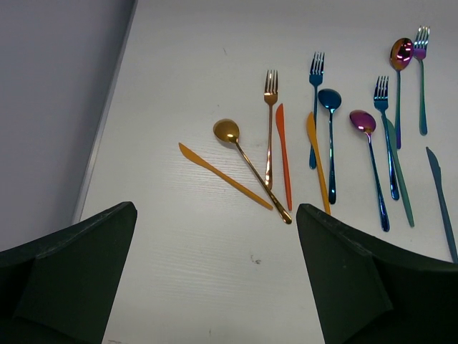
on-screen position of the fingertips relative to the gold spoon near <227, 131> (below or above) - below
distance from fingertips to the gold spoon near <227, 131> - 32.7 centimeters
